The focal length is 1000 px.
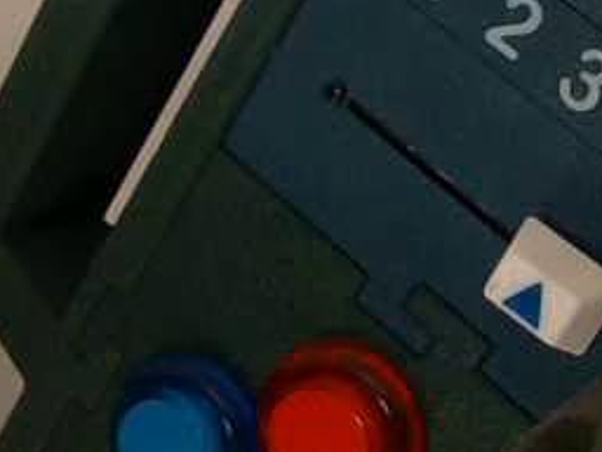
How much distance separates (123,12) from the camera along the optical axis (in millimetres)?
203

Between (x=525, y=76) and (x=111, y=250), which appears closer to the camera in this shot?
(x=525, y=76)

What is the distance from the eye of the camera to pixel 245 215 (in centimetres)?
18.8

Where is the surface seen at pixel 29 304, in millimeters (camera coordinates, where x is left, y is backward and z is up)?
(51, -218, -16)

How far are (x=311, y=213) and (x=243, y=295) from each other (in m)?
0.022

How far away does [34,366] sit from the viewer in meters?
0.220

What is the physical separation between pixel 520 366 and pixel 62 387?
9.8 centimetres

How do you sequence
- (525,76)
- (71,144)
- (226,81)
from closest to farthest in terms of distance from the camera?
(525,76), (226,81), (71,144)

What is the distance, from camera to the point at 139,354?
8.10 inches

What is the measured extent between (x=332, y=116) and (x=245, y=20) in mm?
24

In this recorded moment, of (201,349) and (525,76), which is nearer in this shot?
(525,76)

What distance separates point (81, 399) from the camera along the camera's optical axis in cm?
21.4

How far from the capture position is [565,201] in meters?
0.154

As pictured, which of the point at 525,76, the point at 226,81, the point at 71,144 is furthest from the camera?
the point at 71,144

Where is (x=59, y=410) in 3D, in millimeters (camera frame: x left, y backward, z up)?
(46, -218, -37)

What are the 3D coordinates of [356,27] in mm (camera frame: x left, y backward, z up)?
(-10, -172, 33)

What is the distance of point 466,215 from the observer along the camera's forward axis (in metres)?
0.164

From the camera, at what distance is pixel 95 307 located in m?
0.210

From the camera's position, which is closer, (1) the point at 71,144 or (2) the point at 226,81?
(2) the point at 226,81

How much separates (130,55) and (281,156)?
0.047 m

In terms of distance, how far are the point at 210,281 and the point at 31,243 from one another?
4.8cm

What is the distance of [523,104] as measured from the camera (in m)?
0.157
